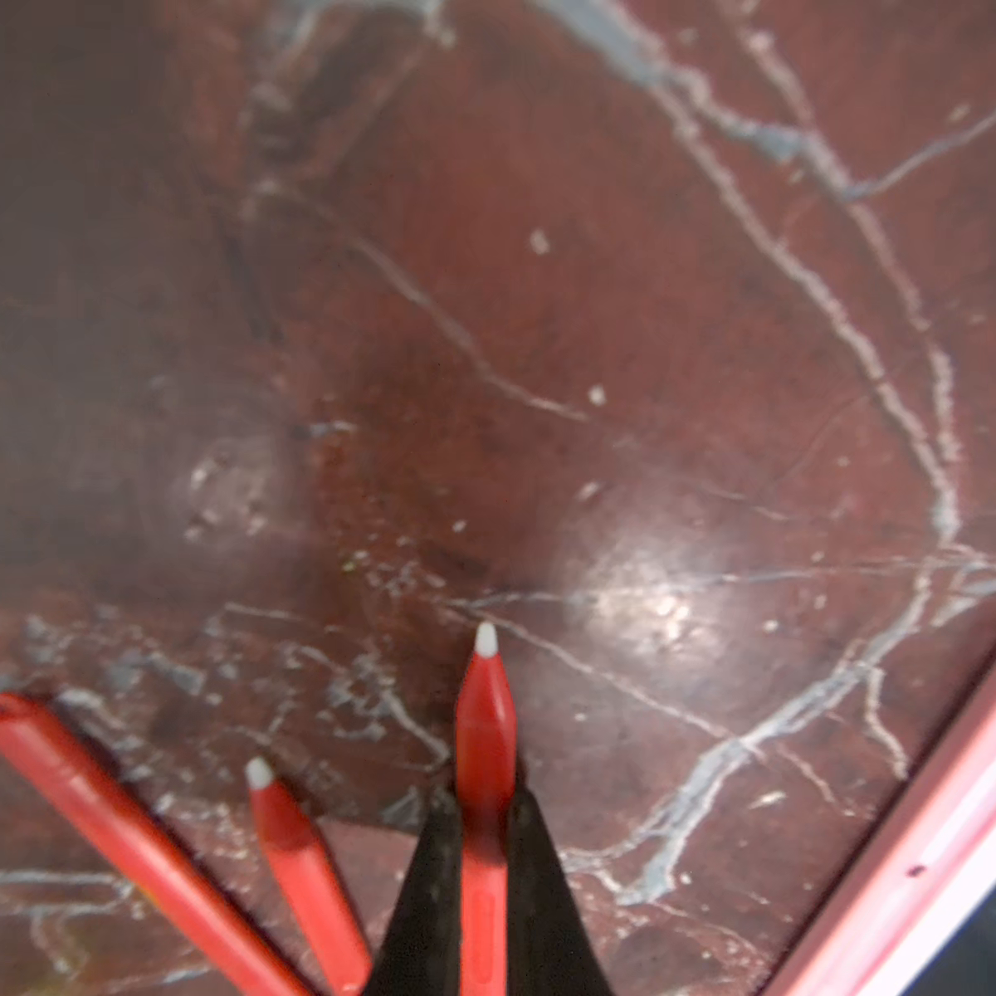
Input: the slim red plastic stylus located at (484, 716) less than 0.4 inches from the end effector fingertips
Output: no
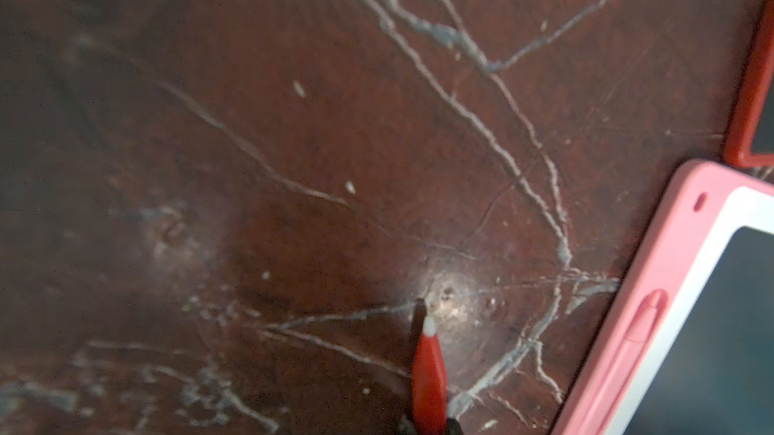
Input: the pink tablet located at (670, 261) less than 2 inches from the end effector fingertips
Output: no
